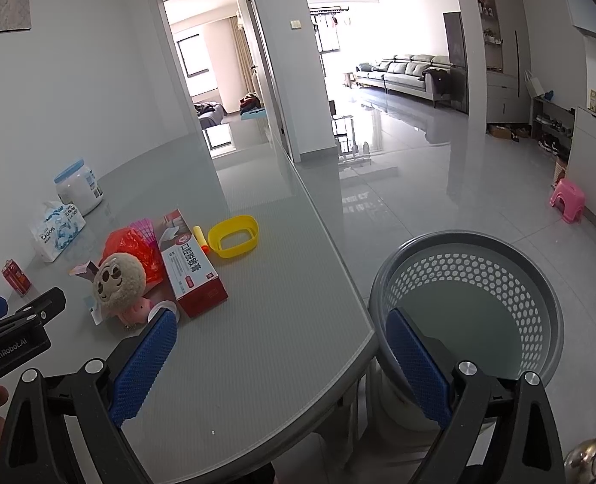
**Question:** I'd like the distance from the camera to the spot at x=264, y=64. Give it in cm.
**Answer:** Approximately 203.3 cm.

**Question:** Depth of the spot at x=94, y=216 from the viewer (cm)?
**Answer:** 60.3 cm.

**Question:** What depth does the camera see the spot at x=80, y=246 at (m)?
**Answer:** The camera is 0.477 m from the spot at x=80, y=246.

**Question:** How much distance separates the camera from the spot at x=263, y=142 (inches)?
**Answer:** The depth is 28.9 in.

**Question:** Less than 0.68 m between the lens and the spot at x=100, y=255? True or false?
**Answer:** True

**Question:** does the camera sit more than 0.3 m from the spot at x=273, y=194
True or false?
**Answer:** True

